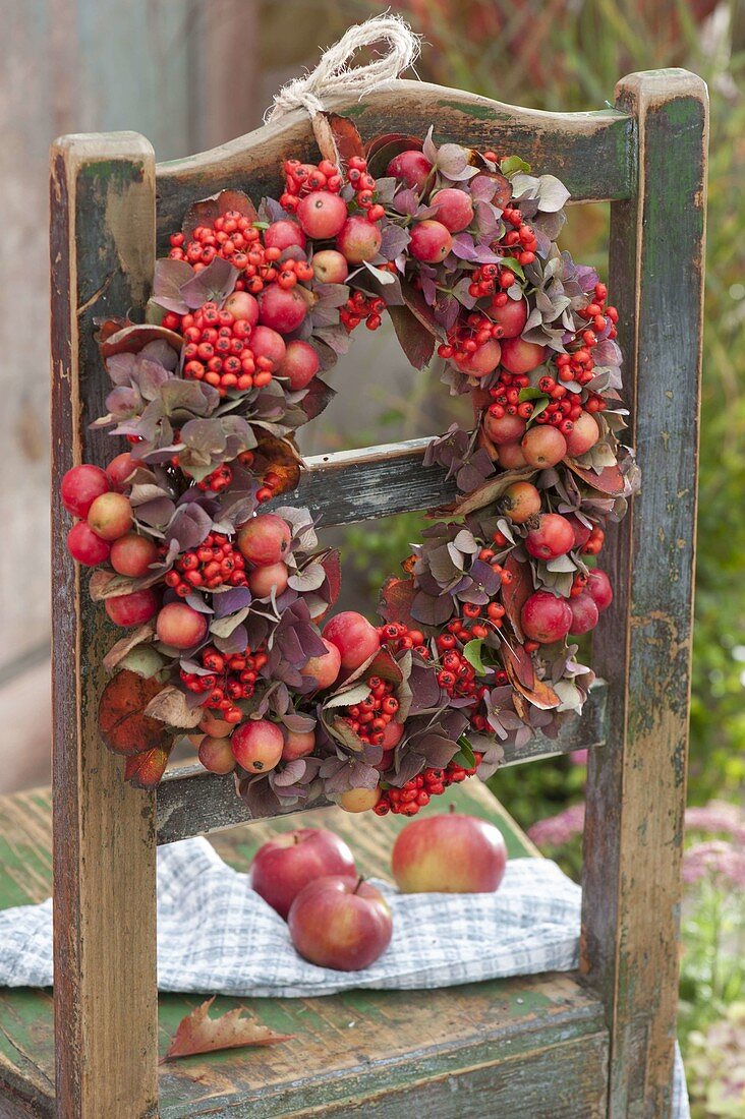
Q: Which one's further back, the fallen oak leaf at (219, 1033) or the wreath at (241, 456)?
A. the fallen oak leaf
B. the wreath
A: A
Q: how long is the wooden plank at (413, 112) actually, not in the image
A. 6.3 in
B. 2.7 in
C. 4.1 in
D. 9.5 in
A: D
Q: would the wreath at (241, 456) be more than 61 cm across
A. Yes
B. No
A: B
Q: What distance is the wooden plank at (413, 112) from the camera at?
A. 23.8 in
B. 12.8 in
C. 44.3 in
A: C
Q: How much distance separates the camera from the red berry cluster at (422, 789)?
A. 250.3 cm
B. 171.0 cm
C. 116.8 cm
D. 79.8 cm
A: C
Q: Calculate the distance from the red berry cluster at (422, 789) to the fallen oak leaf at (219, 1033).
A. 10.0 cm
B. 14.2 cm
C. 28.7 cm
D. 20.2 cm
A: D
